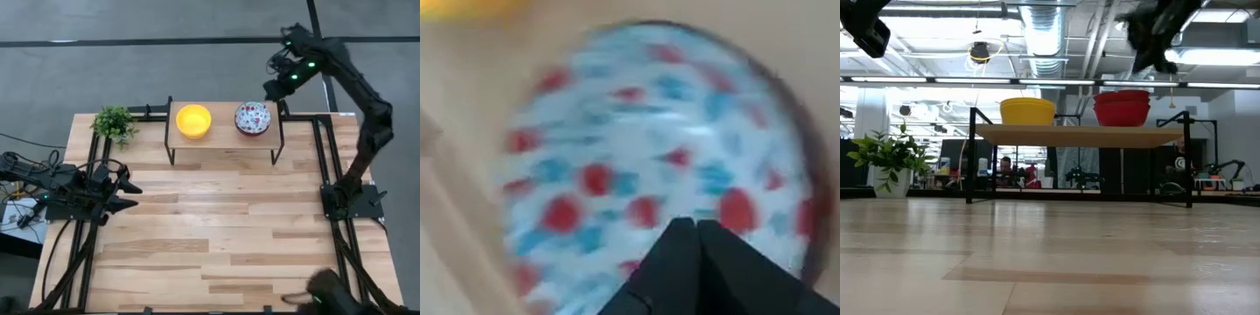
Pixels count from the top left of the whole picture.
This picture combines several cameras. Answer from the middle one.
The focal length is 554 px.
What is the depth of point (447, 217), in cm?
51.9
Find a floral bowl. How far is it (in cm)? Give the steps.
Position in the image: (656, 189)
Edges: (506, 205), (815, 131)
Size in pixels = sqrt((815 - 506)^2 + (205 - 131)^2) = 318 px
Actual size ≈ 13.4 cm
Depth = focal length * actual size / size in pixels = 554 * 13.4 / 318 = 23.3 cm
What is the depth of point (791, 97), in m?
0.240
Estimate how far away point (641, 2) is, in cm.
27.4
